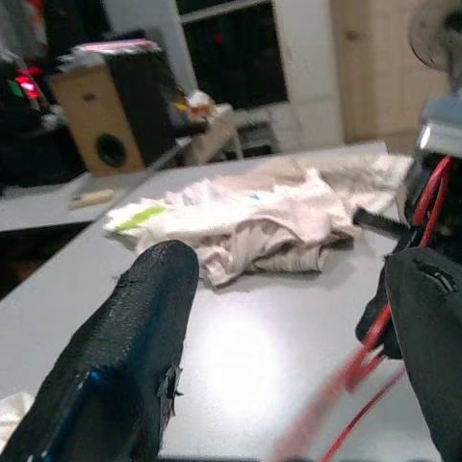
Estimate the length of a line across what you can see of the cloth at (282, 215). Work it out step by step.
Real size ≈ 51.8 cm
Edge pixels: (128, 238), (392, 200)
Size in pixels = √((392 - 128)² + (238 - 200)²) = 267 px
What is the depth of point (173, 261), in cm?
8.6
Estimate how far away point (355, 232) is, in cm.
63.2
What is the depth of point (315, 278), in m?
0.573
